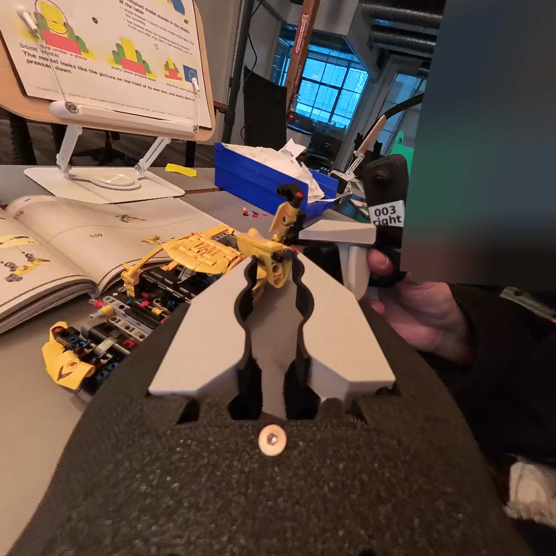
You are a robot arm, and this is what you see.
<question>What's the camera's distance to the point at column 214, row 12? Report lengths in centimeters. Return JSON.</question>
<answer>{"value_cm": 354.6}</answer>
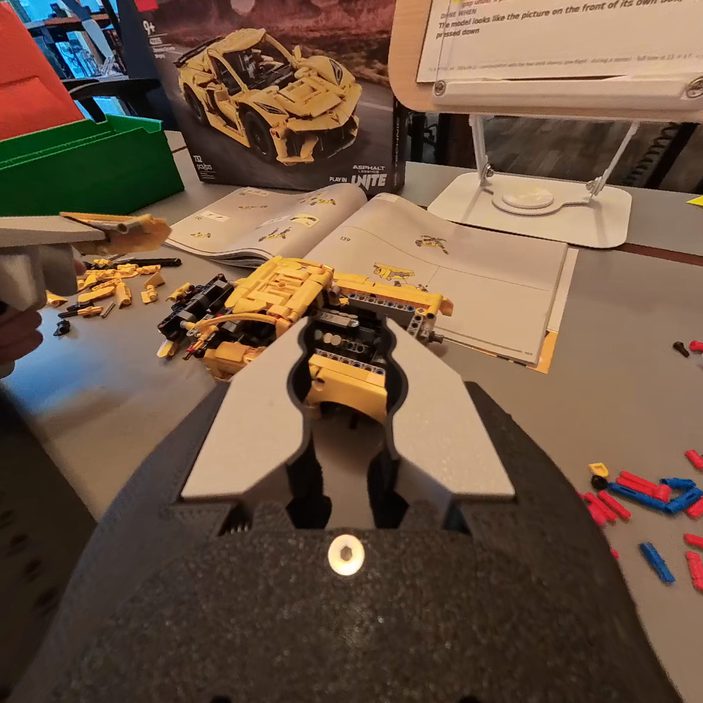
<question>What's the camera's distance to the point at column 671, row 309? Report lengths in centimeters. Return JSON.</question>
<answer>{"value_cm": 25.4}</answer>
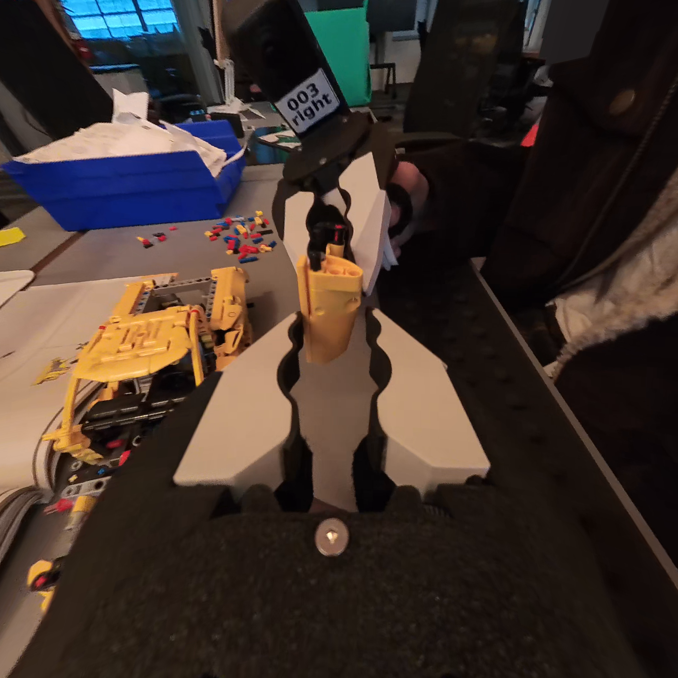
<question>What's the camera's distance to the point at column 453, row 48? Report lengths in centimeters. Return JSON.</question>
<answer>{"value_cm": 97.3}</answer>
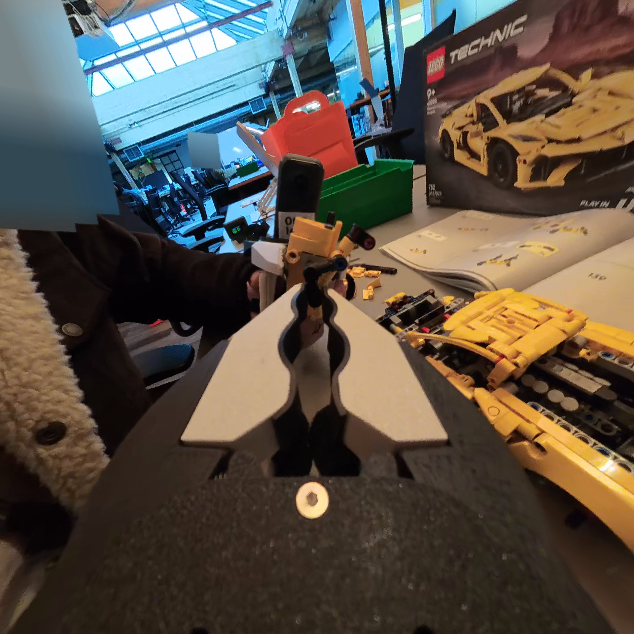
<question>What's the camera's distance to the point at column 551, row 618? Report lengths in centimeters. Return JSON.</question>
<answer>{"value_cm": 3.7}</answer>
